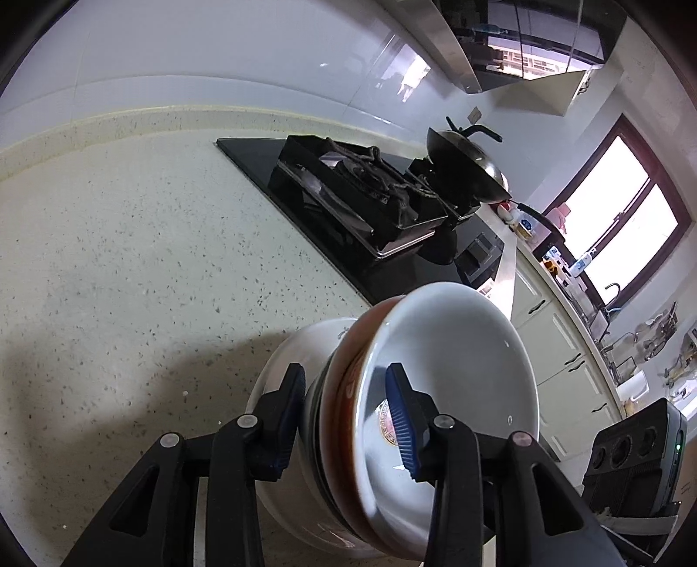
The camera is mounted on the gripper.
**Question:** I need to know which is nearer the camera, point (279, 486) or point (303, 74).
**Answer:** Point (279, 486).

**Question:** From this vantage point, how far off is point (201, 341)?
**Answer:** ~16.1 cm.

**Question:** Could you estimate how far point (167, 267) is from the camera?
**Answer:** ~17.7 cm.

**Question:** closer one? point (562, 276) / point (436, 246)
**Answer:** Point (436, 246).

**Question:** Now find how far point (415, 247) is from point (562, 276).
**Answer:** ~142.7 cm.

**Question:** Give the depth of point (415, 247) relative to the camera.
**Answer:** ~38.0 cm.

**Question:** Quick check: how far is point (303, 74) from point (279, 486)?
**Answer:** ~59.1 cm.

